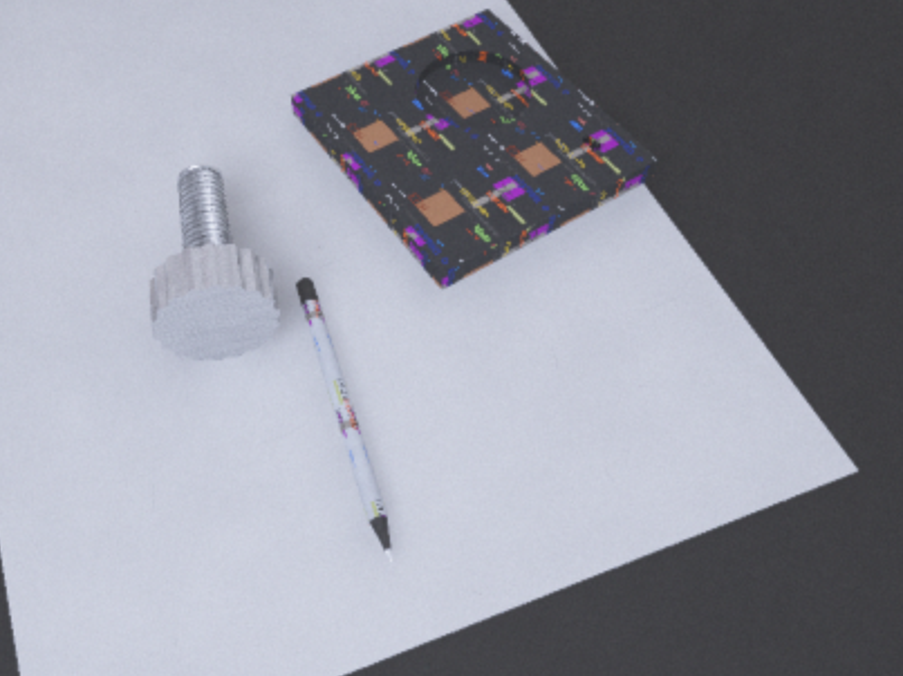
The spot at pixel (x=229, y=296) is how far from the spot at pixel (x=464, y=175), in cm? approx. 13 cm
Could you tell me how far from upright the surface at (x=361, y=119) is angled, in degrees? approx. 90 deg
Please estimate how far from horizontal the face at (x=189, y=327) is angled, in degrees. approx. 90 deg
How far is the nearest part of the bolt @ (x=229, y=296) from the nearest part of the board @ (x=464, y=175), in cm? approx. 5 cm
